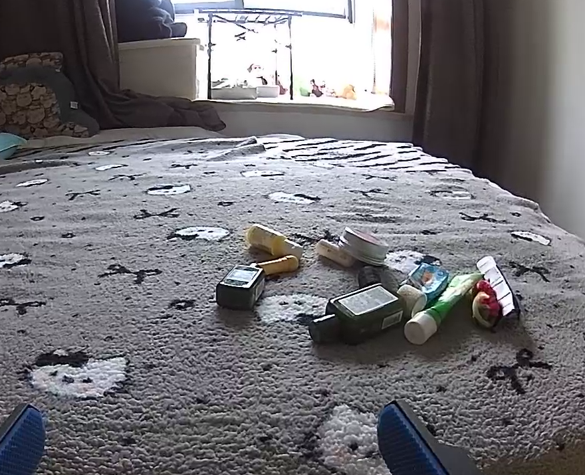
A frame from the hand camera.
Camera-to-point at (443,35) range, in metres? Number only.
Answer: 1.7
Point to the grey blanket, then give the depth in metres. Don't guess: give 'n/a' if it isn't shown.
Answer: (94,328), 0.4 m
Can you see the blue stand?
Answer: no
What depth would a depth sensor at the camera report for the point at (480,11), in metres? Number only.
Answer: 1.6
